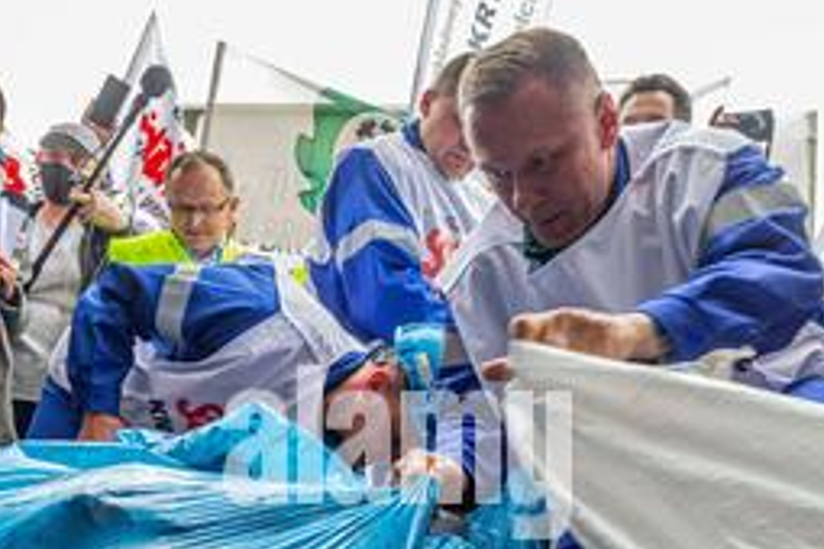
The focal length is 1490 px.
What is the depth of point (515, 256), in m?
2.209
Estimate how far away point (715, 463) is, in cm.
167.1
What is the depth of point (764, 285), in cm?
189.5
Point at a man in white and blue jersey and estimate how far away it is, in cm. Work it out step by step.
Pixel: (399, 217)
Opposite edges: (353, 334), (463, 56)
Size in pixels = √((463 - 353)² + (334 - 56)²) = 299 px
True size ≈ 56.5 cm
Distance = focal length · true size / size in pixels = 1490 · 56.5 / 299 = 281.6 cm
